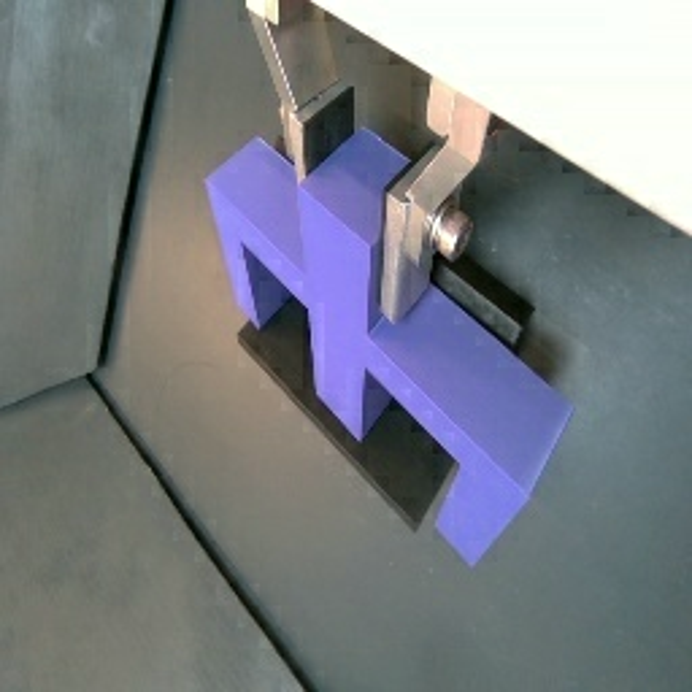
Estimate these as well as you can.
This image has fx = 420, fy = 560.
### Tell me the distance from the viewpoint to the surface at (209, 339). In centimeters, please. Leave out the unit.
29.6

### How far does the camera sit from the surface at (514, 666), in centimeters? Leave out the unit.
21.2

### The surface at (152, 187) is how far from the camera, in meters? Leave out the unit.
0.307

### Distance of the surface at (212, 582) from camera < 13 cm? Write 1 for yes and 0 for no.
0

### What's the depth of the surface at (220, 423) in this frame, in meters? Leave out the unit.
0.301

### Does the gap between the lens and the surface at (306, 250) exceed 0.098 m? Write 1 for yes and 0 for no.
1

